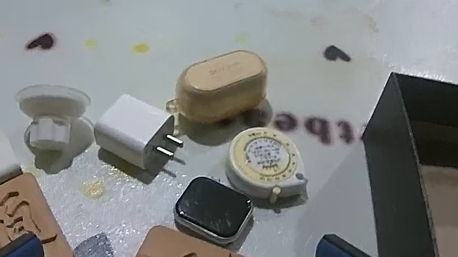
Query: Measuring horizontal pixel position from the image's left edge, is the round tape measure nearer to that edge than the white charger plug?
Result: no
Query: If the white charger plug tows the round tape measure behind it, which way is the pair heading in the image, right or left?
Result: left
